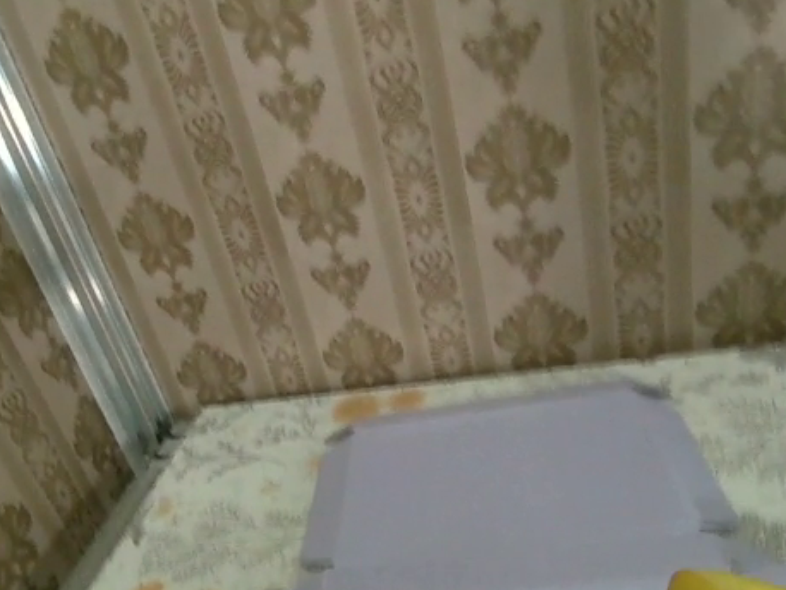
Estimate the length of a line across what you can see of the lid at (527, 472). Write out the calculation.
Physical span ≈ 23.6 cm
Edges: (314, 497), (698, 453)
Apparent span = √((698 − 314)² + (497 − 453)²) = 387 px
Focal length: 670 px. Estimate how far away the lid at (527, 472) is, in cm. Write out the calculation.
Distance = focal length × physical span ÷ apparent span = 670 × 23.6 ÷ 387 = 40.9 cm
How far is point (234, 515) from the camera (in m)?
0.461
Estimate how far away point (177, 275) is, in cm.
55.9
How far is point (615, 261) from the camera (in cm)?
47.0
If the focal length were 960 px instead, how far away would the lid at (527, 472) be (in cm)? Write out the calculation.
Distance = focal length × physical span ÷ apparent span = 960 × 23.6 ÷ 387 = 58.5 cm
